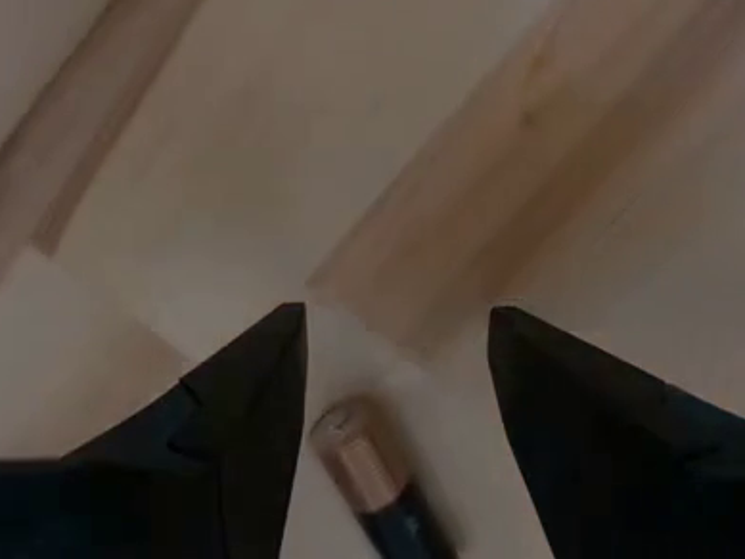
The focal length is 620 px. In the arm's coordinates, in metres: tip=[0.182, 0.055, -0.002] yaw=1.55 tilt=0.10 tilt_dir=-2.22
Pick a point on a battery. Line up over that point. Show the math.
Battery: pixel (372, 483)
Where the gripper would land: (396, 314)
Offset right in the image ≈ -0.004 m
Offset up in the image ≈ -0.037 m
Image right, in the arm's axes = (cos(yaw), sin(yaw)) = (cos(1.55), sin(1.55)) = (0.021, 1.000)
Image up, in the arm's axes = (-sin(yaw), cos(yaw)) = (-1.000, 0.021)
Move = offset right × image right + offset up × image up = -0.004 × (0.021, 1.000) + (-0.037) × (-1.000, 0.021) = (0.037, -0.005) m
Goal = tip + move = (0.182, 0.055) + (0.037, -0.005) = (0.219, 0.050) m
Distance to move = √(0.037² + (-0.005)²) = 0.037 m
Lined up to begin with (within 0.02 m)? 0.037 ≥ 0.02, so no
